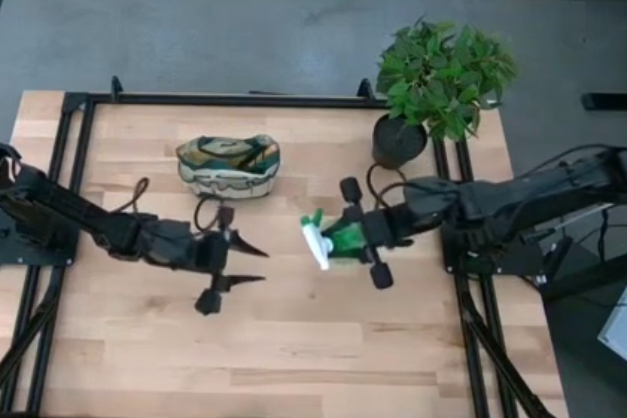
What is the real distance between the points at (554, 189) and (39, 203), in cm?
76.6
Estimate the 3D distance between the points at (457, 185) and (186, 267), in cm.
46.4
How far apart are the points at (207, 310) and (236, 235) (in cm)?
13.3
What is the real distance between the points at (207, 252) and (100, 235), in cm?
17.6
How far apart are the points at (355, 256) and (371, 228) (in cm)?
7.5
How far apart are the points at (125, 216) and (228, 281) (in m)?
0.204
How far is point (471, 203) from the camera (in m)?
0.743
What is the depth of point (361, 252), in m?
0.774
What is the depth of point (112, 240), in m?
0.768
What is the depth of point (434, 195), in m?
0.689
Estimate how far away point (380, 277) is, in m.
0.746
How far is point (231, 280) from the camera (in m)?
0.809
